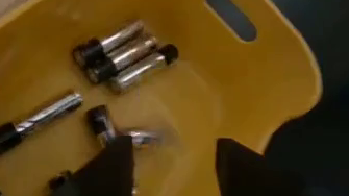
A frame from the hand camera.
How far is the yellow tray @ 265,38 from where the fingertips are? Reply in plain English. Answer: The yellow tray @ 265,38 sits 83 mm from the gripper's fingertips.
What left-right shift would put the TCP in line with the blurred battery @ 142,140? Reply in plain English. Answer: For the fingers to line up with the blurred battery @ 142,140, the hand should shift 10 mm to the left.
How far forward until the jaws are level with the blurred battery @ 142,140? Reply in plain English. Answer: The gripper's remaining advance to be level with the blurred battery @ 142,140 is 51 mm.
